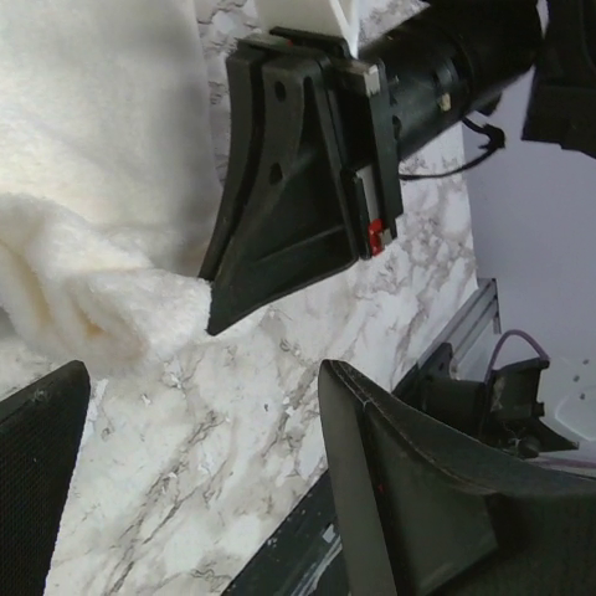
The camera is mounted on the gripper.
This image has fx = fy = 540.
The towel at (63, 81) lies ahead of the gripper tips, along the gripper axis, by 6.3in.
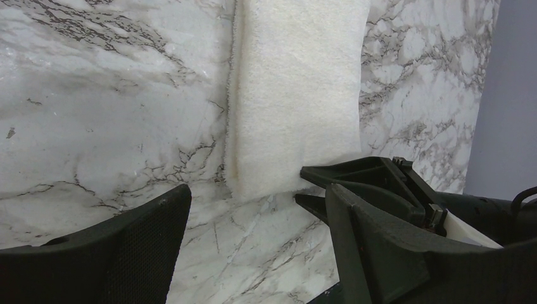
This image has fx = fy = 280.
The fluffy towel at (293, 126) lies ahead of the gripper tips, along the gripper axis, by 3.8in.
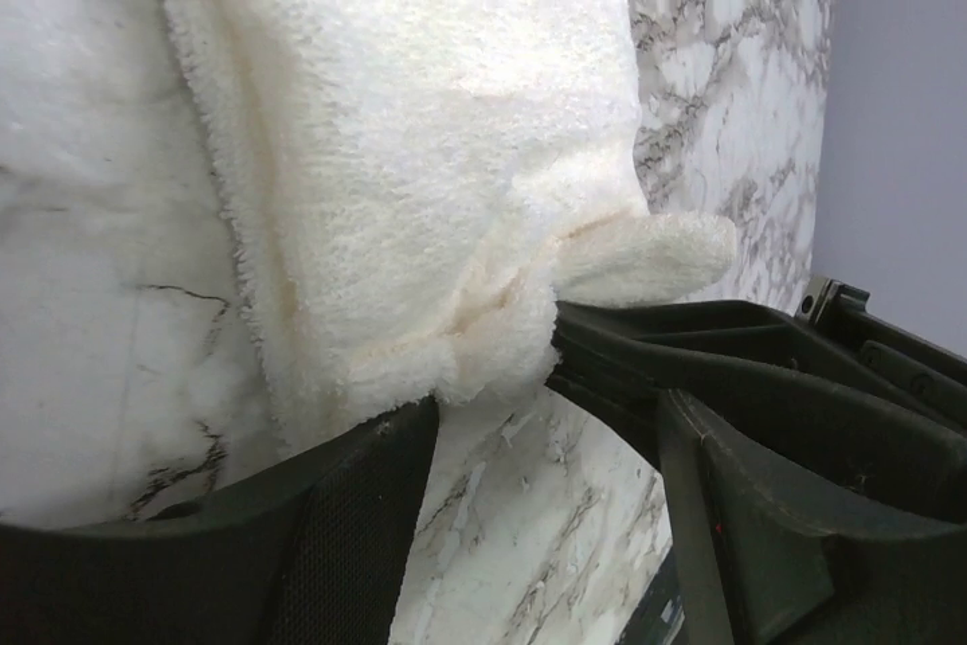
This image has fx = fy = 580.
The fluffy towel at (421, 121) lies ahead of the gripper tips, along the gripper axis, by 1.5in.
